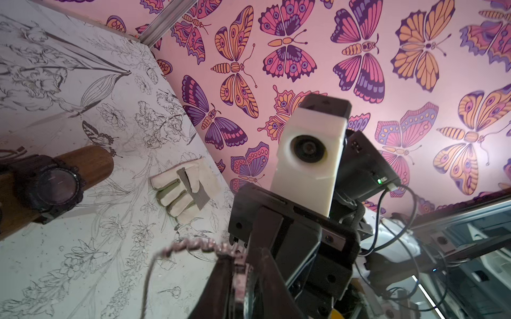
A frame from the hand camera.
is the wooden stand at 91,162 left of the jaws
=> Yes.
So is the black watch at 57,187 closer to the fingertips, or the cream glove at 182,191?
=> The black watch.
How far in the gripper's pointing direction does the wooden stand at 91,162 lie beyond the fingertips?
=> ~153 mm.
